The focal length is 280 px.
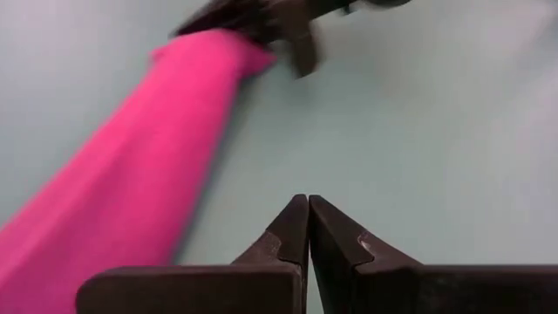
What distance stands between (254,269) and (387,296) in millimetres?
23

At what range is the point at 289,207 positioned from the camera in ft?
0.30

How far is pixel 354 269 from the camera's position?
57mm

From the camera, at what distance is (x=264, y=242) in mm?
68

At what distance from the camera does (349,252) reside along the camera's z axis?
63 millimetres

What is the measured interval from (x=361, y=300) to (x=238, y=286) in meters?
0.03

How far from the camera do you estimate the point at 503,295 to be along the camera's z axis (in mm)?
36

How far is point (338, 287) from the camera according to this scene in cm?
6.8

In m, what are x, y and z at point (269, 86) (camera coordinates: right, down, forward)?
(-0.010, -0.064, 0.249)

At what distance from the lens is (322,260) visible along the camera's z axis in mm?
81

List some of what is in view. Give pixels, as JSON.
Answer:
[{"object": "towel", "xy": [131, 174]}]

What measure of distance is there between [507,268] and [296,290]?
1.06 inches

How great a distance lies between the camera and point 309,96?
248mm

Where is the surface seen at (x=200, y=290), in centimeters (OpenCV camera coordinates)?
(-1.0, 1.6, 3.6)

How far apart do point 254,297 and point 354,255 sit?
3.2 centimetres
